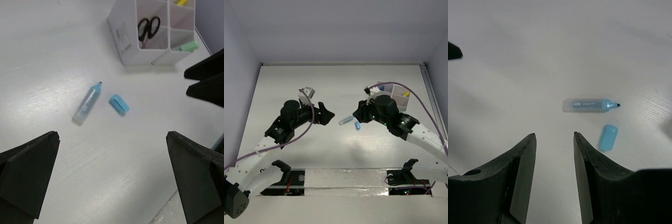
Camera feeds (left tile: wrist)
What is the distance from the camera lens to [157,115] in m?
0.443

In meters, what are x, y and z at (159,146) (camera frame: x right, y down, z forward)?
(0.111, 0.081, 0.419)

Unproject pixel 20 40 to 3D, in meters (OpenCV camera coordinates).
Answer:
(-0.170, -0.133, 0.345)

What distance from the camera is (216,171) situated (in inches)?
2.89

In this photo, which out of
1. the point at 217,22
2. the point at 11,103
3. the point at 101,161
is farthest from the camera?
the point at 217,22

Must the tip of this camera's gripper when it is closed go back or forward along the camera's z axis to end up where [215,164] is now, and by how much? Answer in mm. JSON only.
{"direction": "back", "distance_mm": 73}

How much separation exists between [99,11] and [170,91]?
274mm

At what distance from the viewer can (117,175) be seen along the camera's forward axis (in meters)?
0.352

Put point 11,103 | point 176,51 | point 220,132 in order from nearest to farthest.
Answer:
point 11,103 → point 176,51 → point 220,132

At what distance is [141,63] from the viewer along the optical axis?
0.465 m

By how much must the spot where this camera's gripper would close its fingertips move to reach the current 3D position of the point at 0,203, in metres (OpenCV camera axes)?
(-0.049, 0.022, -0.068)

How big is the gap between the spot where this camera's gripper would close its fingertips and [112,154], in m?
0.221

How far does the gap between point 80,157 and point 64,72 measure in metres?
0.168

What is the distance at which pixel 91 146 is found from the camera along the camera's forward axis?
1.134ft

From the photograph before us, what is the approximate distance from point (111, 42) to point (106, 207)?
36.2 cm

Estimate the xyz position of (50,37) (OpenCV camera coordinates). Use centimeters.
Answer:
(-12.5, -15.1, 37.4)

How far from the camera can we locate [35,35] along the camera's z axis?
1.184 feet

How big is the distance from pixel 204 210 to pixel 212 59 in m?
0.185

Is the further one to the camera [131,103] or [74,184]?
[131,103]

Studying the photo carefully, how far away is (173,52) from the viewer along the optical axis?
17.19 inches

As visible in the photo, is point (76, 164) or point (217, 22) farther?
point (217, 22)

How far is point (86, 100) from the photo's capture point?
368 millimetres

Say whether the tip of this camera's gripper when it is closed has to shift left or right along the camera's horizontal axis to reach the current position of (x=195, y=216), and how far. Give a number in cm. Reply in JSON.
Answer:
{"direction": "right", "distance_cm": 4.5}

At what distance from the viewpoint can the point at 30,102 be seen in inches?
12.60

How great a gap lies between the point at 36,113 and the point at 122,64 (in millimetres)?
228

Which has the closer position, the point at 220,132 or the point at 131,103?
the point at 131,103
